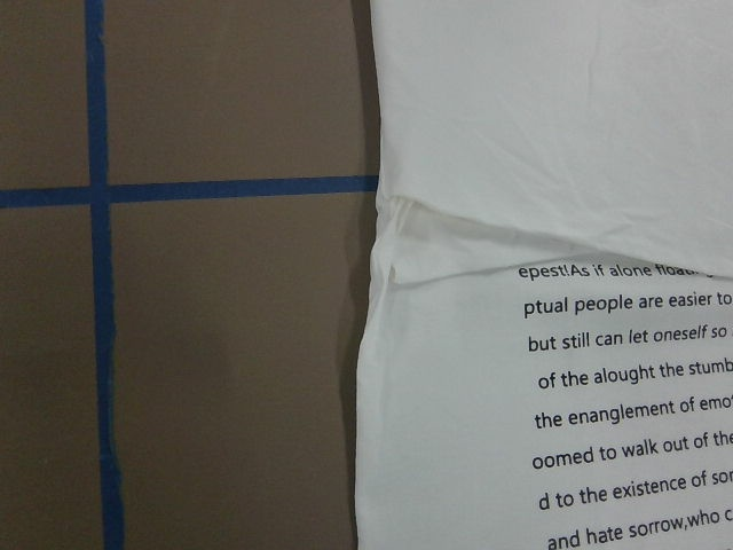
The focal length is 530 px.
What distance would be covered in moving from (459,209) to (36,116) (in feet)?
0.795

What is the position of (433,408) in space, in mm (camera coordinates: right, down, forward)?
(37, 73, 299)

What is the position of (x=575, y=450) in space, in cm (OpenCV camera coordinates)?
(12.2, 10.2, 31.3)

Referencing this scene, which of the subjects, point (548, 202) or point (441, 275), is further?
point (548, 202)

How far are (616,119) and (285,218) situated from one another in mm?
237

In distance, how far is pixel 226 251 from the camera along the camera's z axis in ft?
0.964

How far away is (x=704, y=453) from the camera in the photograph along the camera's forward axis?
12.99 inches

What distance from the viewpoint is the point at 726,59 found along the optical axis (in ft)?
1.292

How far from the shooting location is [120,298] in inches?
10.95

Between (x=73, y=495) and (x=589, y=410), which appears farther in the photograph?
(x=589, y=410)

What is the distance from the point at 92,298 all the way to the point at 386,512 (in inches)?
7.53

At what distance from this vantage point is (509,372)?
1.027ft

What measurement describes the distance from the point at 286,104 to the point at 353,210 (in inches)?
2.92

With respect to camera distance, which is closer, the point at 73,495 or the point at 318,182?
the point at 73,495

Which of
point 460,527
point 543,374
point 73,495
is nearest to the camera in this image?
point 73,495

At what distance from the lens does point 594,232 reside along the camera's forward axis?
340 mm

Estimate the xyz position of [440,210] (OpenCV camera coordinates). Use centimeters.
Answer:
(4.5, -4.1, 32.4)

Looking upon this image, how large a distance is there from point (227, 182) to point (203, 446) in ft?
0.468

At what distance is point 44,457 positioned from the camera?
0.259 metres

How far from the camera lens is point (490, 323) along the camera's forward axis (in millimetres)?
316

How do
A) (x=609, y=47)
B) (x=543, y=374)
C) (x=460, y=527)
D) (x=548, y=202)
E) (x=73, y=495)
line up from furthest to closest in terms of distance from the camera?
(x=609, y=47) → (x=548, y=202) → (x=543, y=374) → (x=460, y=527) → (x=73, y=495)

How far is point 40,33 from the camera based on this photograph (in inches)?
11.53

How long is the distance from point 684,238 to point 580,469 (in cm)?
16.8
